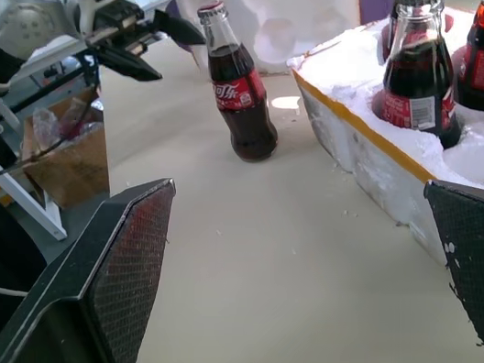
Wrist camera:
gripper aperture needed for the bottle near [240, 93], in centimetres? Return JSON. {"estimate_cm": 4.7}
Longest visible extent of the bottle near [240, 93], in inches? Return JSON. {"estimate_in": 6.8}
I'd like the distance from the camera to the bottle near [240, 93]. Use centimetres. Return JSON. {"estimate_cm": 37.2}
